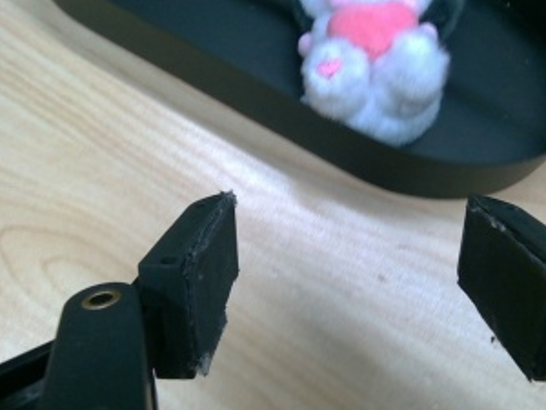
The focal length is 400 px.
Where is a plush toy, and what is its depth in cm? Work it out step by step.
Location: (377, 57)
Opposite edges: (303, 67), (448, 67)
Span in pixels = 448 - 303 = 145 px
True span ≈ 4.8 cm
Depth = focal length · true span / span in pixels = 400 · 4.8 / 145 = 13.2 cm
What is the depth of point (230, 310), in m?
0.140
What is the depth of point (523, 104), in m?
0.194
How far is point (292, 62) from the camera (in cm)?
19.1
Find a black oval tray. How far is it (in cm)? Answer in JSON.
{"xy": [526, 86], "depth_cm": 20.0}
